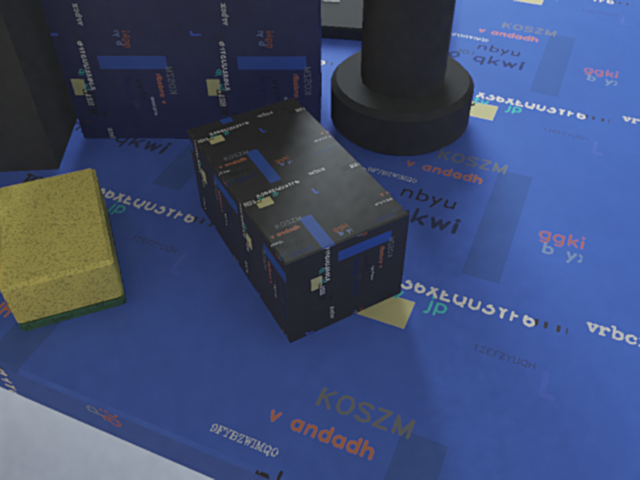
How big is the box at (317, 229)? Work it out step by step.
True size: about 13.6 cm
Endpoints: (241, 113), (368, 307)
Size in pixels = sqrt((368 - 241)^2 + (307 - 113)^2) = 232 px
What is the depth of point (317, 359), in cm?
33.1
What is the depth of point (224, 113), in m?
0.453
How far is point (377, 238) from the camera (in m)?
0.319
